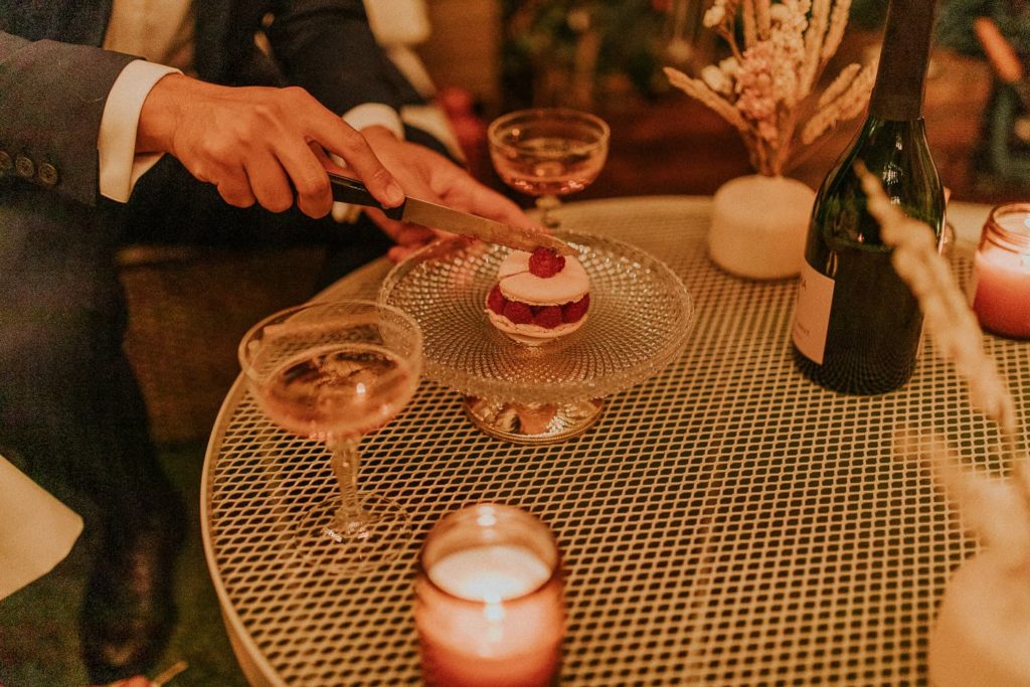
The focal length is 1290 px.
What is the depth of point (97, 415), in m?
0.948
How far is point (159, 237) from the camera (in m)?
1.144
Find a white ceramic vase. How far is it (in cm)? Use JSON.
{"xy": [760, 225], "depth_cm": 92.1}
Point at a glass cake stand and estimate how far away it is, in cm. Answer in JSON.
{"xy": [549, 368], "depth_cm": 80.1}
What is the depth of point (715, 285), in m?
0.957
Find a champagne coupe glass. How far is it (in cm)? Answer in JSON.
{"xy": [336, 411], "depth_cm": 68.2}
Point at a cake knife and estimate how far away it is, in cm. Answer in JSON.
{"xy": [448, 219], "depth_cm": 83.9}
